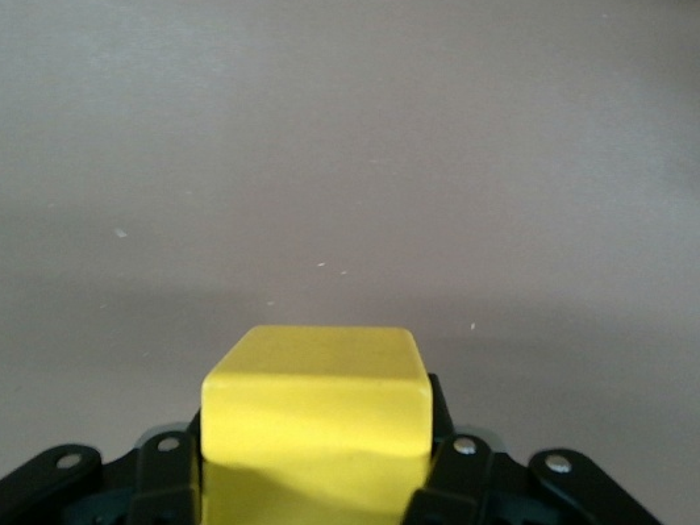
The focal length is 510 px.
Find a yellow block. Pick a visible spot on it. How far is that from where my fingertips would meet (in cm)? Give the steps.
Where the fingertips would meet: at (332, 401), depth ≈ 16.4 cm
Yellow block: at (317, 412), depth ≈ 10.7 cm
Ahead = object depth - fingertip depth = 10.7 - 16.4 = -5.7 cm
Right of the fingertips ≈ 0.1 cm
Down from the fingertips ≈ -1.8 cm
Distance = sqrt(ahead^2 + right^2 + down^2) = sqrt((-5.7)^2 + 0.1^2 + (-1.8)^2) = 6.0 cm
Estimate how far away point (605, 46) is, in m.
0.27
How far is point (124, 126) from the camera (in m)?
0.27
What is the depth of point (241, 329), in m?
0.28
